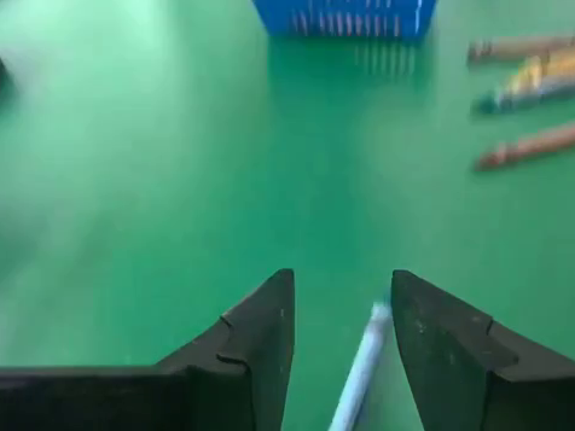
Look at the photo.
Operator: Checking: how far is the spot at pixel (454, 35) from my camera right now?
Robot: 0.288 metres
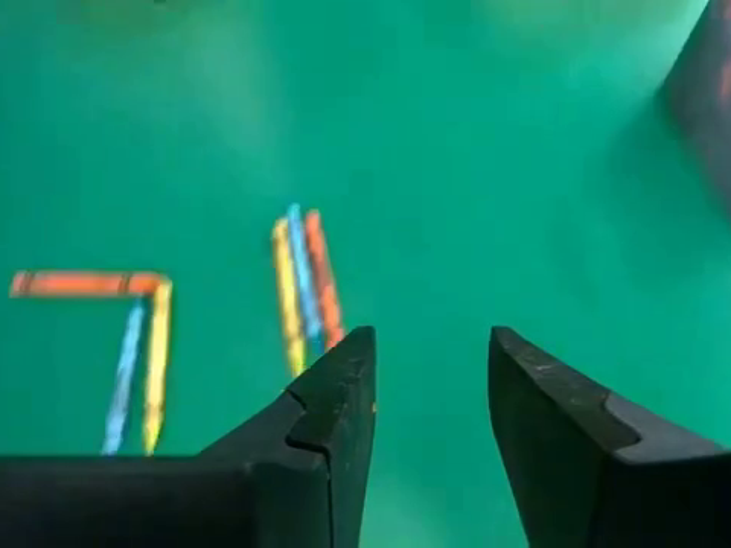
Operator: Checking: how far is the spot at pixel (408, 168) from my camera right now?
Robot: 0.311 metres
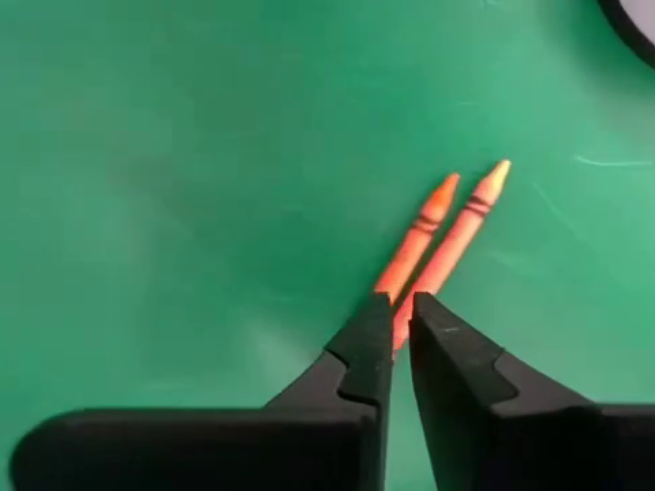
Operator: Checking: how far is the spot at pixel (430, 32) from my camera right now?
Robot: 0.167 metres
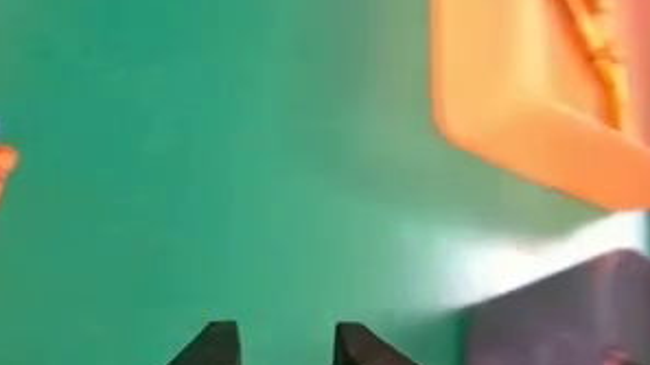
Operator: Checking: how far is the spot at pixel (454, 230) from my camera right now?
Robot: 0.382 metres
